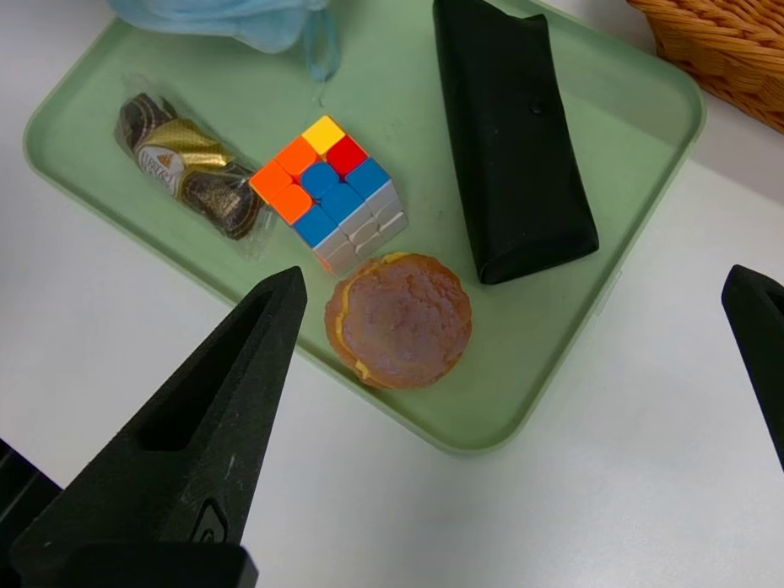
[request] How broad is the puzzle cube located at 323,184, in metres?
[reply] About 0.074 meters.
